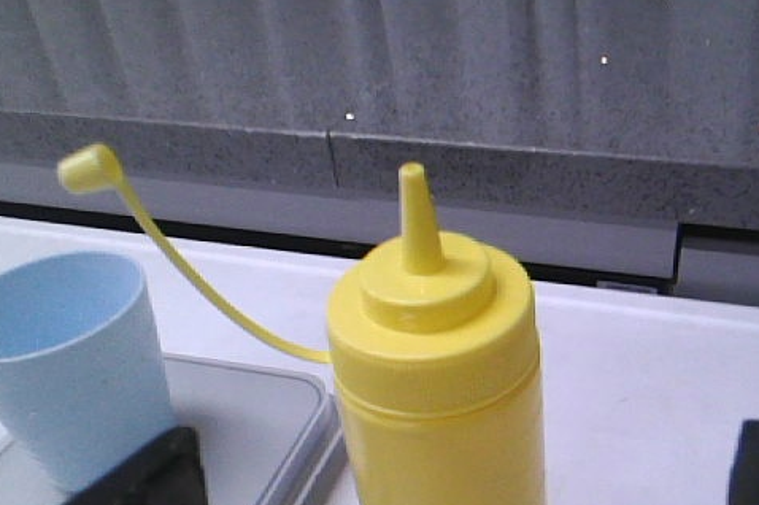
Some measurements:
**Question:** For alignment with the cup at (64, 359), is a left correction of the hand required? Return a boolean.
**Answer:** true

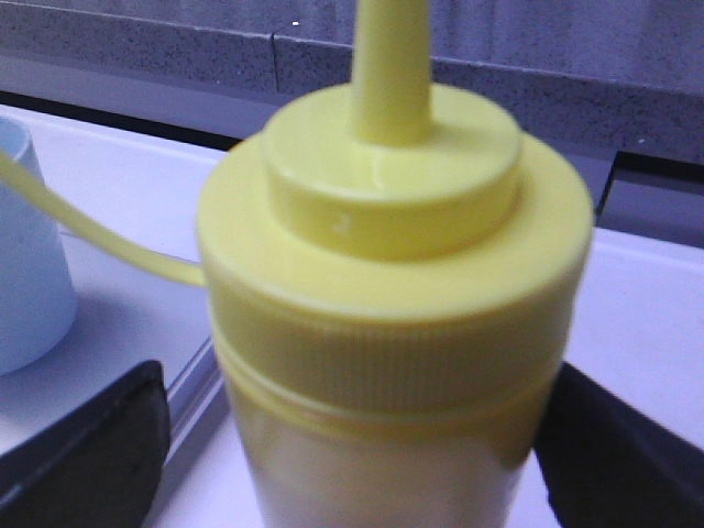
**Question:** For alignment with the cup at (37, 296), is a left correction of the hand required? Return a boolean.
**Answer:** true

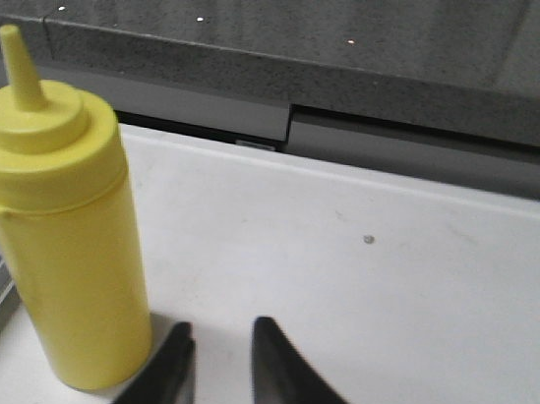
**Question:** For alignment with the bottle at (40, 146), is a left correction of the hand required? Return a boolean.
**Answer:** true

